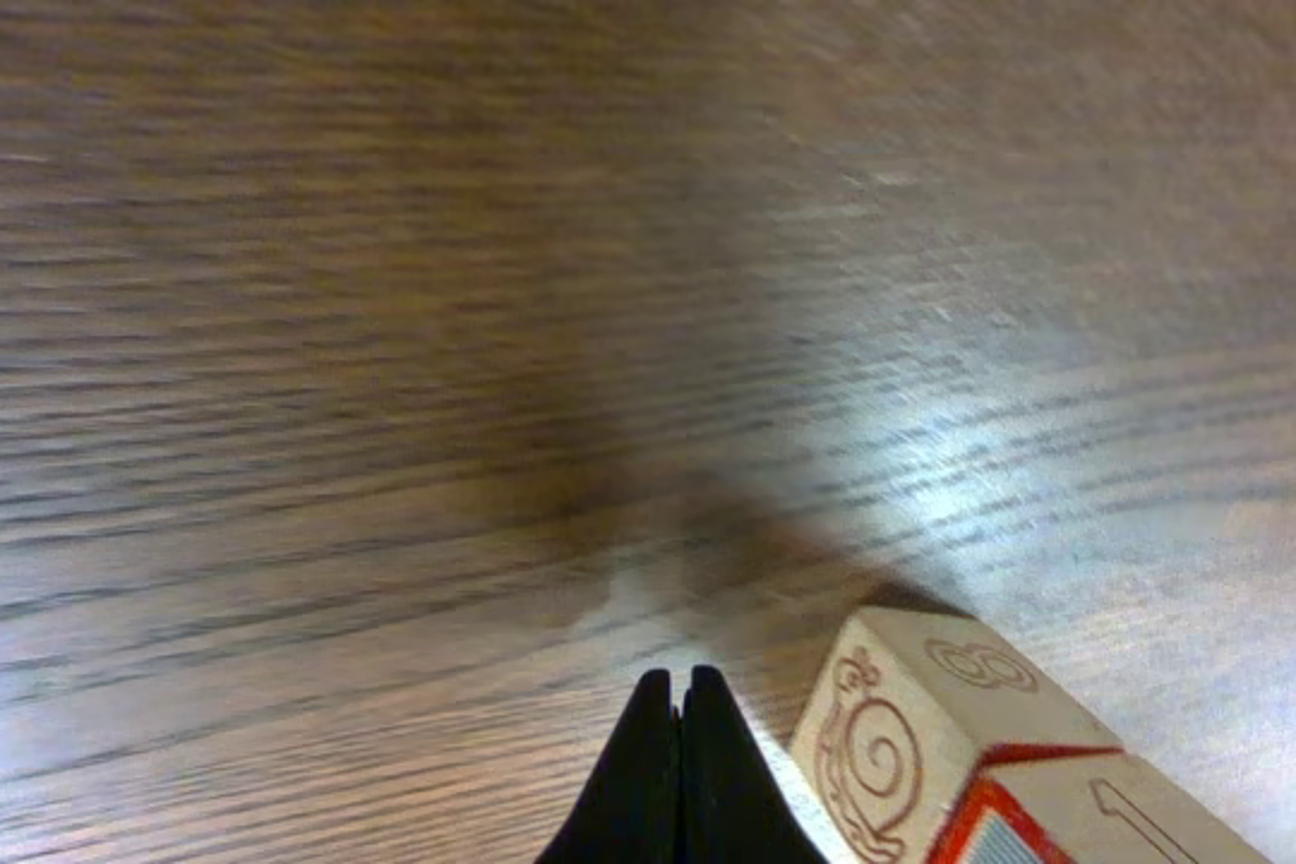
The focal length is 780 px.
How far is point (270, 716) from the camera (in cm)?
9.4
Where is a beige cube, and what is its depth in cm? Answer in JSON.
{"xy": [934, 706], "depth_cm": 10.2}
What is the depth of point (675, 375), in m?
0.096
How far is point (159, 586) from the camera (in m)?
0.084
